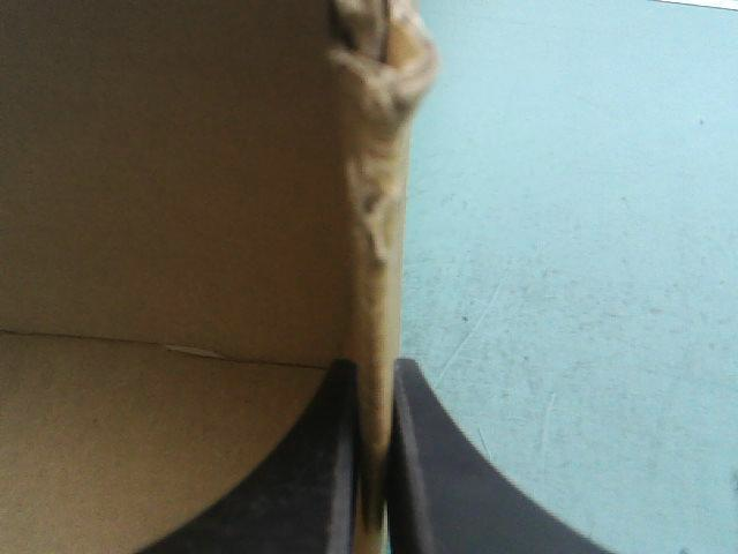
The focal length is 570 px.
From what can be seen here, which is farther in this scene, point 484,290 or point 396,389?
point 484,290

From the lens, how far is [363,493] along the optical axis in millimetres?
100

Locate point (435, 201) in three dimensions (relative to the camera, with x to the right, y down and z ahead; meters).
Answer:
(0.037, -0.026, 0.308)

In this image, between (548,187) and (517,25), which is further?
(517,25)

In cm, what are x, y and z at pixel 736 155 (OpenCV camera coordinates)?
(20.9, -5.4, 32.6)

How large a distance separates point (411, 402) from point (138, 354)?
16.8cm

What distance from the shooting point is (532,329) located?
260 millimetres

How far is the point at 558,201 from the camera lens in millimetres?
308

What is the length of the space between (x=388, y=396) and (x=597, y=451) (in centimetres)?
16.2

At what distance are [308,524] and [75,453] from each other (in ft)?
0.603

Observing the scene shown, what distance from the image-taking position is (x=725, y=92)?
14.22 inches

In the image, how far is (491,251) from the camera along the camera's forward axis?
28.7 centimetres

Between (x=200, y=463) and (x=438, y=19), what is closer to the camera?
(x=200, y=463)

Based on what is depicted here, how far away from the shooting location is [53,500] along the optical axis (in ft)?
0.665

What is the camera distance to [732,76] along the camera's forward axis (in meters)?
0.371

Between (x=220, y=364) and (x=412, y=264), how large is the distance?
104 mm

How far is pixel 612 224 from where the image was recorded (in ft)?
0.975
